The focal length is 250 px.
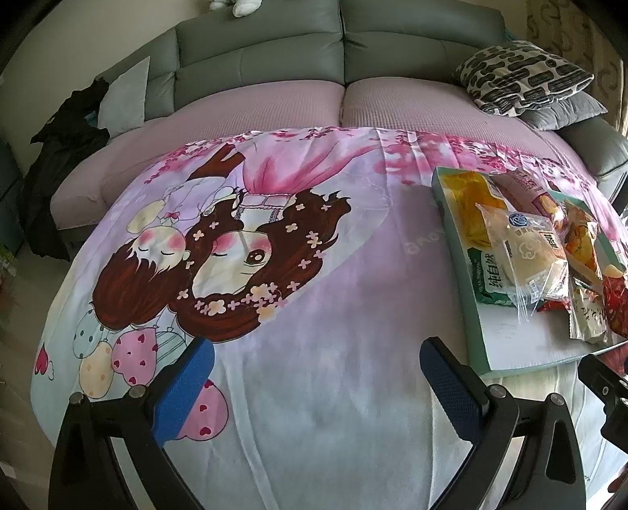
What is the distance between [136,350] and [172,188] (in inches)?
9.63

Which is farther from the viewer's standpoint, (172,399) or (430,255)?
(430,255)

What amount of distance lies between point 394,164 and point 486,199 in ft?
0.48

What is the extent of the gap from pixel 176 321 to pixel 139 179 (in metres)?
0.35

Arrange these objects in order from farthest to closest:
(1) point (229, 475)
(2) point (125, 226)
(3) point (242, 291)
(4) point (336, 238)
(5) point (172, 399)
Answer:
(2) point (125, 226), (4) point (336, 238), (3) point (242, 291), (1) point (229, 475), (5) point (172, 399)

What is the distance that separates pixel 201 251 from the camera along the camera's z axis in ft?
0.81

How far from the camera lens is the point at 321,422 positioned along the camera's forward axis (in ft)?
0.45

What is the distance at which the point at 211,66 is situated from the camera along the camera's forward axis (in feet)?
2.58

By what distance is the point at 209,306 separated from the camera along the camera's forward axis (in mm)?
203

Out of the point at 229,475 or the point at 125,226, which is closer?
the point at 229,475

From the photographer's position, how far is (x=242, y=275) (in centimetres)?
22.2

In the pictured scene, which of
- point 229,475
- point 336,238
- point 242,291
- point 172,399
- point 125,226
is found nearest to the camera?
point 172,399

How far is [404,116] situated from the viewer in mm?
437

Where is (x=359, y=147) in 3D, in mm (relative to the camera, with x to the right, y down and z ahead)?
(68, -162, 342)

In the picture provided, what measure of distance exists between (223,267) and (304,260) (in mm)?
79

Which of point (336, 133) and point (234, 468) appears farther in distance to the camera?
point (336, 133)

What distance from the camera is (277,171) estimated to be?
0.32 meters

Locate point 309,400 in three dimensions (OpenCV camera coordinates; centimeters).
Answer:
(-0.3, 9.9, 14.9)

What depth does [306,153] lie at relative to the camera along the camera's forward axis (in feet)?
1.13

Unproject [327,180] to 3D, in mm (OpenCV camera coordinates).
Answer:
(17, -92, 298)

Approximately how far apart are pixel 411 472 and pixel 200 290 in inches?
9.06

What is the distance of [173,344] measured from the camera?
0.18 metres

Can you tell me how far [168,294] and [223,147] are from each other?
0.958 ft
